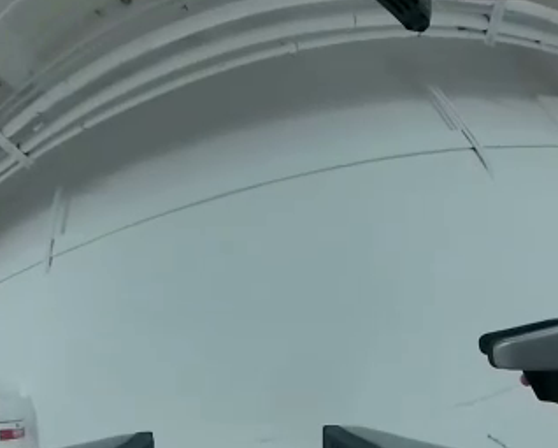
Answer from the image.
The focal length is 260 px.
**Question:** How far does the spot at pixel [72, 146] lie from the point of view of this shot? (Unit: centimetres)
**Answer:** Roughly 203 centimetres.

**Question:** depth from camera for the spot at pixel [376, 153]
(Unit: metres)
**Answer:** 1.40 metres, roughly.

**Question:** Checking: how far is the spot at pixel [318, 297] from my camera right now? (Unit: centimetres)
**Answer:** Its depth is about 100 centimetres.

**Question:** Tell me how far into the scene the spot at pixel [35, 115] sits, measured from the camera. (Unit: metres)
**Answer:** It's roughly 1.19 metres from the lens.

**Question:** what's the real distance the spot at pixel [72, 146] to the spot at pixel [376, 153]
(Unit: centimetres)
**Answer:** Close to 240 centimetres.

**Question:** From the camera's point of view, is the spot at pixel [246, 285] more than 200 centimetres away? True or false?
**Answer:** false

